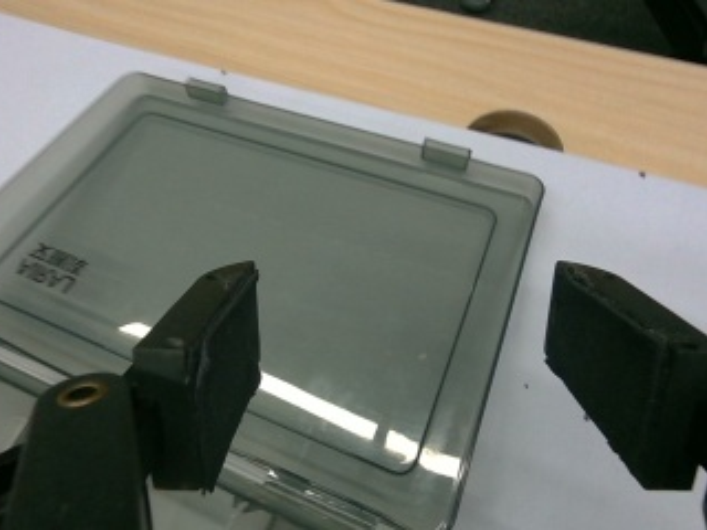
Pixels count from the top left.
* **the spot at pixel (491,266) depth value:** 7.3 inches
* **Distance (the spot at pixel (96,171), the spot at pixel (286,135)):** 3.5 inches
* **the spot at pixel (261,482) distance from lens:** 5.1 inches
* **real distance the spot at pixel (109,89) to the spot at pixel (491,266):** 8.2 inches
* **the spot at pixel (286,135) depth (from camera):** 8.6 inches
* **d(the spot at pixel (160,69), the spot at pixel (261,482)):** 8.4 inches
